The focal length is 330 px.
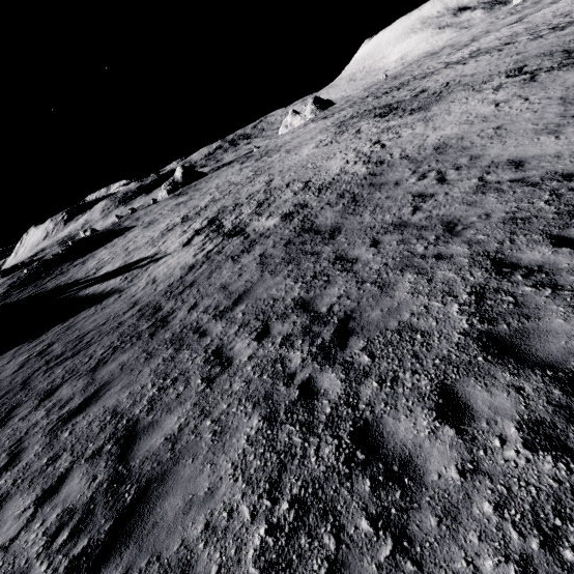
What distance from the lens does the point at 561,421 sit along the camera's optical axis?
323cm

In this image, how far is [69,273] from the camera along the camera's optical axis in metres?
35.7

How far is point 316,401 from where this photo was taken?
15.7 feet

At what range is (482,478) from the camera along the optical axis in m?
3.10

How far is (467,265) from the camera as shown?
626 cm

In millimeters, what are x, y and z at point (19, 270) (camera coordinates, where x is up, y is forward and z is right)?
(2556, 50083, -39960)

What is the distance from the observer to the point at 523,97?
15134 millimetres

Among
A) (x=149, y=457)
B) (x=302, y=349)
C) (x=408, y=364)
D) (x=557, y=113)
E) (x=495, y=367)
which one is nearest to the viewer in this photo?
(x=495, y=367)

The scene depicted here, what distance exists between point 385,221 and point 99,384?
8972mm

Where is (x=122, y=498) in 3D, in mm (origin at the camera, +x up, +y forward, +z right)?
(-2771, 4542, -2158)

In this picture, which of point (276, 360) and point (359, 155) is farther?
point (359, 155)

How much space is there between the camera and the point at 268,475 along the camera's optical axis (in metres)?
4.00

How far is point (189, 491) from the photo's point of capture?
4.23 metres

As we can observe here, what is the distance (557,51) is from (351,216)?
70.0ft

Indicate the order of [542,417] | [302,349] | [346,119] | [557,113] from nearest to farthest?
[542,417] → [302,349] → [557,113] → [346,119]

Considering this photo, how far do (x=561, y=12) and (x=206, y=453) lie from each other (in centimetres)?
5559

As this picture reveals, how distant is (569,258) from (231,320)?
6.84m

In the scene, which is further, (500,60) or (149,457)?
(500,60)

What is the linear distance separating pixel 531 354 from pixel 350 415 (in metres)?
2.31

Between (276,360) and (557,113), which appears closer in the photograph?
(276,360)

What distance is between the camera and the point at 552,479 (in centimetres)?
287

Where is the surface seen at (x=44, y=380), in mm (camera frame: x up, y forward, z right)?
(-2616, 9621, -6858)

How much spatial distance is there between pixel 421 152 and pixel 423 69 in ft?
189
